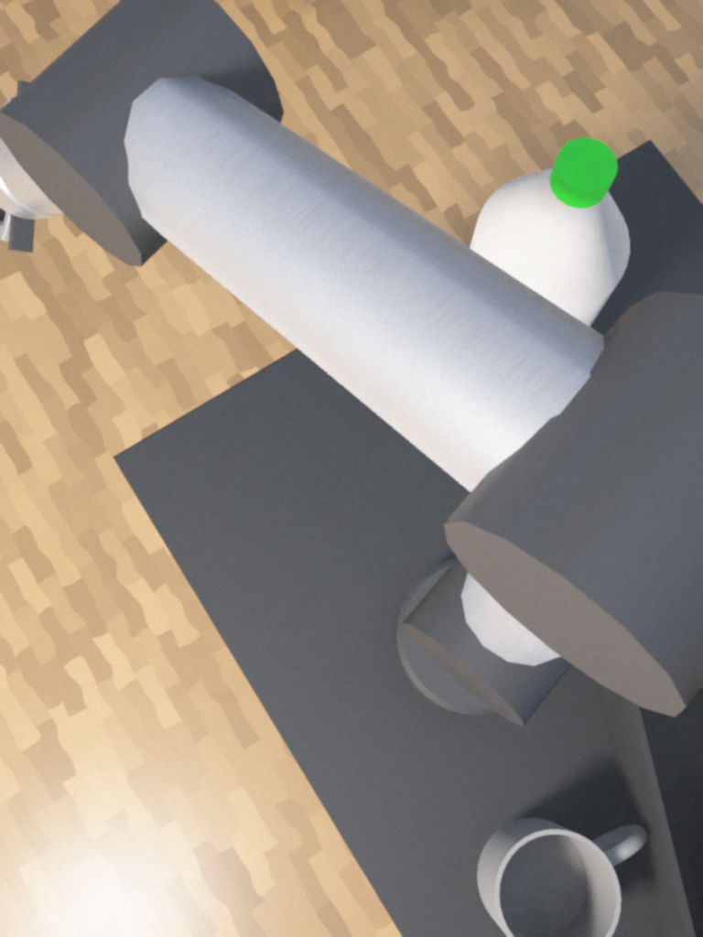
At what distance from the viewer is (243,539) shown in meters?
0.75

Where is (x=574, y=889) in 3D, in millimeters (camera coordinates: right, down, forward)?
(155, 294, 685)

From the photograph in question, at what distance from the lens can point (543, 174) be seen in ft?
1.70

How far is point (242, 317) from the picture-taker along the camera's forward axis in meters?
1.46

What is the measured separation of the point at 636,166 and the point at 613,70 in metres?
0.86

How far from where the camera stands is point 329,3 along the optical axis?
1603 mm

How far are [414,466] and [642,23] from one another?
1.19 m

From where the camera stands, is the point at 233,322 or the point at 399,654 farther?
the point at 233,322

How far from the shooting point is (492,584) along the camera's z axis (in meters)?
0.31

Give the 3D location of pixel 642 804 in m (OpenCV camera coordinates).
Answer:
(0.196, 0.226, 0.661)

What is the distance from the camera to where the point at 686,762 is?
2.323 ft

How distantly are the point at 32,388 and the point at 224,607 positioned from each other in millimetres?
820

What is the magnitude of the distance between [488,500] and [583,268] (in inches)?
11.46

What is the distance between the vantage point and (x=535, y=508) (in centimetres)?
26.0

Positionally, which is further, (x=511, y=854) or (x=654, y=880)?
(x=654, y=880)

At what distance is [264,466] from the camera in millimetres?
761

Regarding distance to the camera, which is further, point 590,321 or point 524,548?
point 590,321
